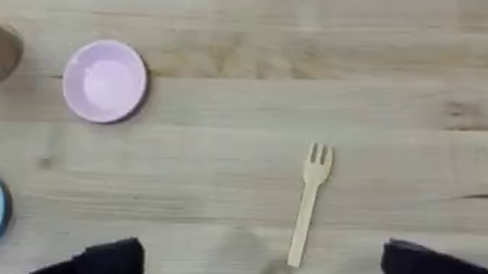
the pink plate width, estimated - 7.8 cm
the pink plate camera depth - 49.3 cm
distance from camera to the fork at (319, 159) - 46.8 cm
